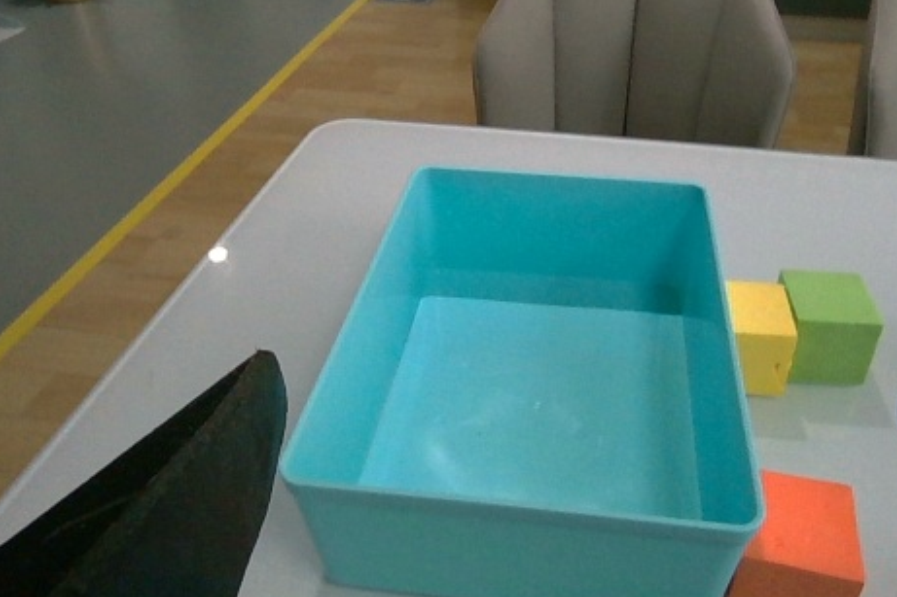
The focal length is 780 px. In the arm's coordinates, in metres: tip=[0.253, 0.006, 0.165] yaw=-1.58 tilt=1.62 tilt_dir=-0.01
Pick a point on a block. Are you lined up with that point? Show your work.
Block: pixel (796, 584)
Spot straight below the gripper: below the picture
Error right in the picture ~ 0.144 m
Error up in the picture ~ 0.188 m
Picture right, in the arm's axes = (cos(yaw), sin(yaw)) = (cos(-1.58), sin(-1.58)) = (-0.009, -1.000)
Picture up, in the arm's axes = (-sin(yaw), cos(yaw)) = (1.000, -0.009)
Move = error right * picture right + error up * picture up = 0.144 * (-0.009, -1.000) + 0.188 * (1.000, -0.009) = (0.187, -0.146) m
Target = tip + move = (0.253, 0.006) + (0.187, -0.146) = (0.440, -0.140) m
Distance to move = sqrt(0.187**2 + (-0.146)**2) = 0.237 m
Lined up (within 0.02 m)? 0.237 >= 0.02, so no
